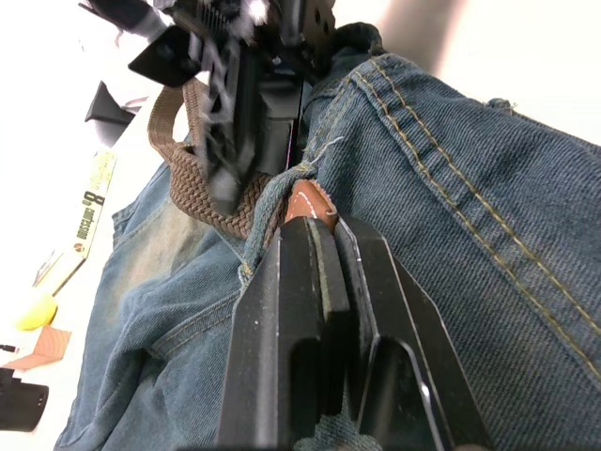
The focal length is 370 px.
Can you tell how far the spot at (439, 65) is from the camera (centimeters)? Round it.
17cm
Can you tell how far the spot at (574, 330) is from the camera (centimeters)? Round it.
8cm
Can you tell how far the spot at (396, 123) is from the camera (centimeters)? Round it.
12cm
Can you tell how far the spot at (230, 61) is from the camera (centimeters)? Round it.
16cm
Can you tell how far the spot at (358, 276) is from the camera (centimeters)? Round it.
7cm
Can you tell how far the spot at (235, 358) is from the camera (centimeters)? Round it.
6cm
